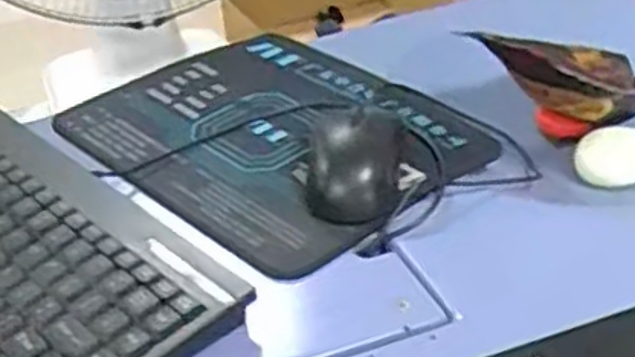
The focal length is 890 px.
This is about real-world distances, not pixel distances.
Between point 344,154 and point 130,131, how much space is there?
0.161 meters

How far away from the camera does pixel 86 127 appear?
623 mm

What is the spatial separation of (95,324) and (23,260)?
7.1 centimetres

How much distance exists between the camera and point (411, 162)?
56.1 centimetres

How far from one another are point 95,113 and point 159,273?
0.713 feet

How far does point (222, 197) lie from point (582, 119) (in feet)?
0.859

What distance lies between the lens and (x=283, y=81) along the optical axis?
2.223 feet

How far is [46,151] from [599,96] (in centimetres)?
35.8

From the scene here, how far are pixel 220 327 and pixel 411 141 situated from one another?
188 millimetres

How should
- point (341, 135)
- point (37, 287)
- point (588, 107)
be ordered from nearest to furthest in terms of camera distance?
point (37, 287) < point (341, 135) < point (588, 107)

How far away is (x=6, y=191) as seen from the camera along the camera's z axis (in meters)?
0.524

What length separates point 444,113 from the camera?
0.645m

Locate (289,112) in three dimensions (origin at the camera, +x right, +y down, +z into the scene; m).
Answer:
(-0.020, -0.047, 0.637)

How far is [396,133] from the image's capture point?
562 millimetres

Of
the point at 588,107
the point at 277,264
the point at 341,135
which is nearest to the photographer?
the point at 277,264

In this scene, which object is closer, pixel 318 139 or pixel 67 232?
pixel 67 232

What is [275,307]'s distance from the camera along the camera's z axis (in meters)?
0.472

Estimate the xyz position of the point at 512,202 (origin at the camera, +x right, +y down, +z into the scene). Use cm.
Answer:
(11.8, 1.5, 55.5)

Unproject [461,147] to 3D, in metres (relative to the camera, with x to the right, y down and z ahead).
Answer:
(0.095, -0.020, 0.604)

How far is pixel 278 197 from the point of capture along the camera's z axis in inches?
21.81

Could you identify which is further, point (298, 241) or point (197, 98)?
point (197, 98)

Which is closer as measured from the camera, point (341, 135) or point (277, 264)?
point (277, 264)

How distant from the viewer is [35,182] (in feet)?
1.725
